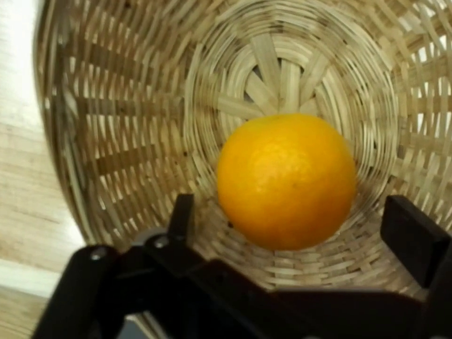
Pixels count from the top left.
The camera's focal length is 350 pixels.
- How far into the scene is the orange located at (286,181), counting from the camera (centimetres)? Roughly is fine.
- The depth is 12 cm.
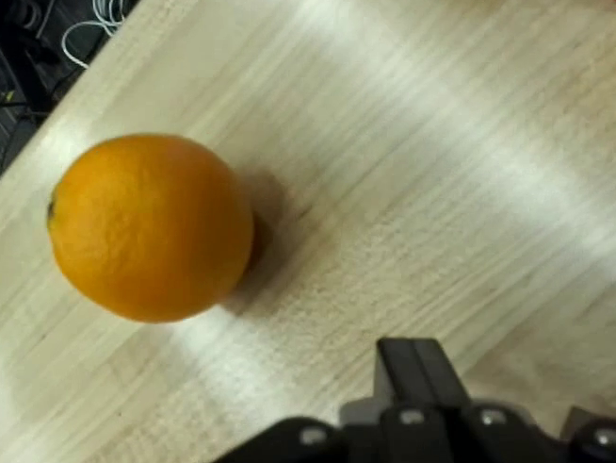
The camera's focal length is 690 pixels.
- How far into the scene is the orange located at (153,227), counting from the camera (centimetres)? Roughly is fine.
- The depth is 17 cm.
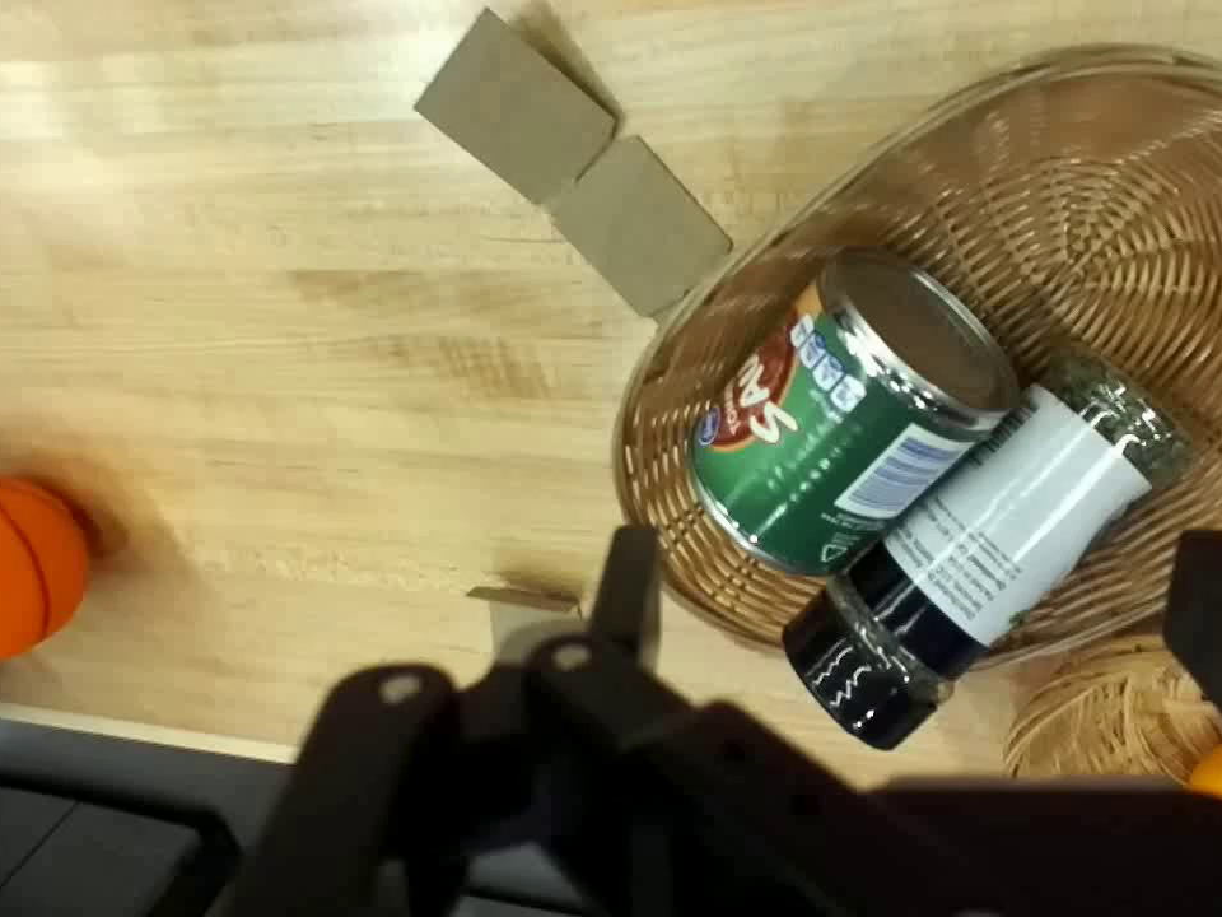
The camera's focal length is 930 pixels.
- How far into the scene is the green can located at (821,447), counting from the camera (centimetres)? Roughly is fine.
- The depth is 25 cm.
